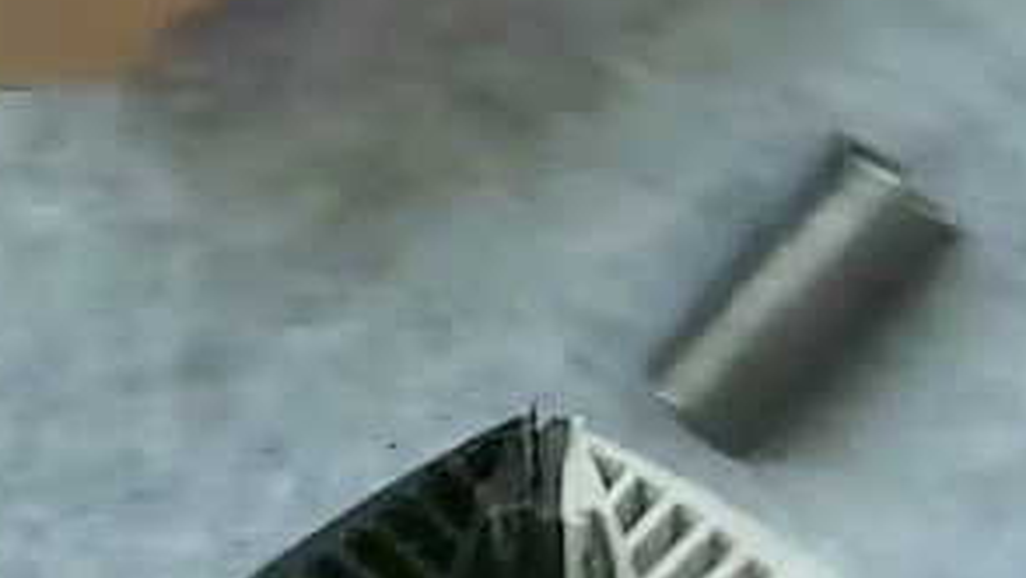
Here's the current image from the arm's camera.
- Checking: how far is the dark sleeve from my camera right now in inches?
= 6.5
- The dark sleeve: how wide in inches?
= 0.6
